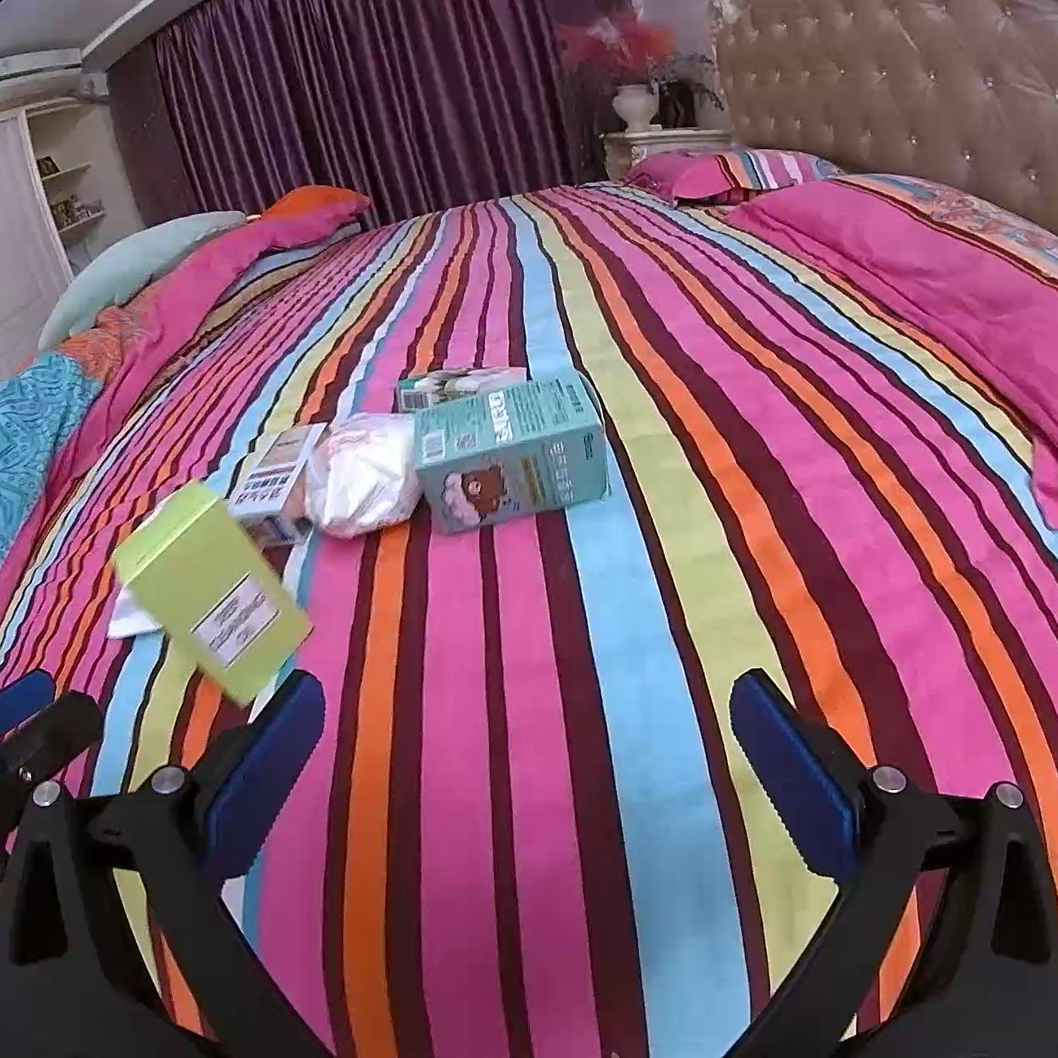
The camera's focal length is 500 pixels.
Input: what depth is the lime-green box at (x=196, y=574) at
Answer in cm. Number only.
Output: 16.9
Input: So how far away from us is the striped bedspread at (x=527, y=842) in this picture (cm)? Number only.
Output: 14.0
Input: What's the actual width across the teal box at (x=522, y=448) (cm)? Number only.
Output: 8.3
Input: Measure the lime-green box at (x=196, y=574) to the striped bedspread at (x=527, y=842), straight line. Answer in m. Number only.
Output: 0.160
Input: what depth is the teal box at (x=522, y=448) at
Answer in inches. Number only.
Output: 8.4
